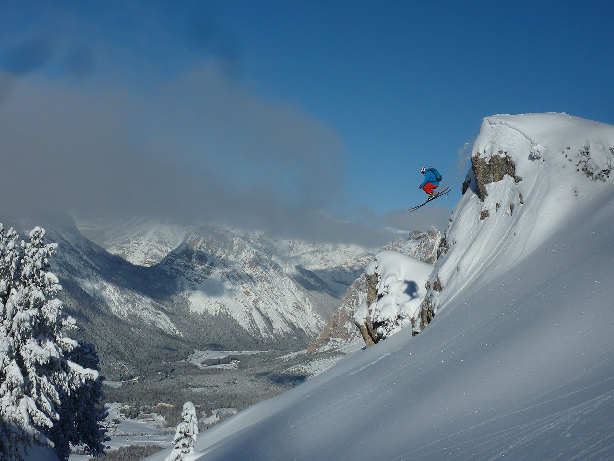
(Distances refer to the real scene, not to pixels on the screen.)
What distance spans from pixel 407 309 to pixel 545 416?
2590 centimetres

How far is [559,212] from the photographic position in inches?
821

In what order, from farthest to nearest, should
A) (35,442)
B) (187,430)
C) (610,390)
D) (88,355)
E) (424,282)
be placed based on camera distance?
(424,282) > (88,355) > (187,430) > (35,442) > (610,390)

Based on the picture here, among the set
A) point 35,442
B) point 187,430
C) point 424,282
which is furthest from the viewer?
point 424,282

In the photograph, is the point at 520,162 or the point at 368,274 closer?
the point at 520,162

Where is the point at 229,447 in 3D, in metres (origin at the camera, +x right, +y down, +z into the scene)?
(-3.34, 9.30, 19.86)

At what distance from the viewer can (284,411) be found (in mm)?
21392

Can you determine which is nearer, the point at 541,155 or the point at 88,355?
the point at 541,155

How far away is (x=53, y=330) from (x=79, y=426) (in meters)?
11.7

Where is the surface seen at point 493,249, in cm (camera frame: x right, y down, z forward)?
(936, 98, 2317)

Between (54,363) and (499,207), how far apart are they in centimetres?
2262

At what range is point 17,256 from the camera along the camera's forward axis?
693 inches

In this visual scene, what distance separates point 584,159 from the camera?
2140 cm

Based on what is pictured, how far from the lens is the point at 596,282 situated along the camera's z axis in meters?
13.4

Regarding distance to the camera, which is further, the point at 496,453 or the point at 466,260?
the point at 466,260

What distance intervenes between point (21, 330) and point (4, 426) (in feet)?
11.2

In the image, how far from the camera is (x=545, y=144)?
23637 mm

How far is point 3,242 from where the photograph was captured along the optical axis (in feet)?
57.5

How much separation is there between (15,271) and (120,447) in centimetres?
7140

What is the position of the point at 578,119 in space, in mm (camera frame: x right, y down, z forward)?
(14882, -6075, 25274)

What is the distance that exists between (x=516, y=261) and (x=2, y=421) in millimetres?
21019

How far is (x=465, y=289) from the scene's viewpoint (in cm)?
2266

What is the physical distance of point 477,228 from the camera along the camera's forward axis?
87.5 ft
